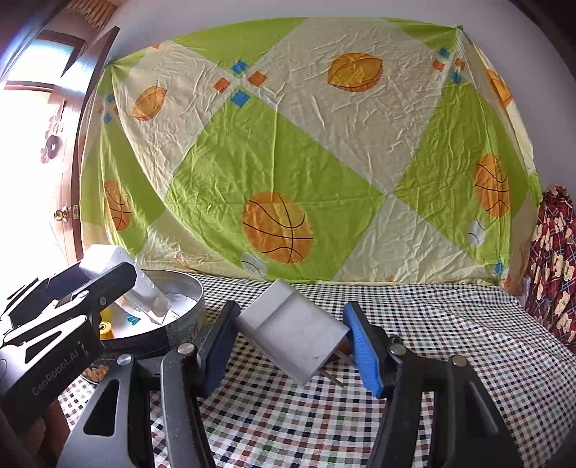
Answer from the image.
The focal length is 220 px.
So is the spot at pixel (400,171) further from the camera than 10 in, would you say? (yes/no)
yes
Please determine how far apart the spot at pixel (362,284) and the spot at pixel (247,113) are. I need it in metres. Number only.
0.47
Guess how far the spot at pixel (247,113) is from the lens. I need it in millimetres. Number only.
425
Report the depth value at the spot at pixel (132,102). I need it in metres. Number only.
0.44
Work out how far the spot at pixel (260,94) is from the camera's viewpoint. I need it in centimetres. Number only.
41
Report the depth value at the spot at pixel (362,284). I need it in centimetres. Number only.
49
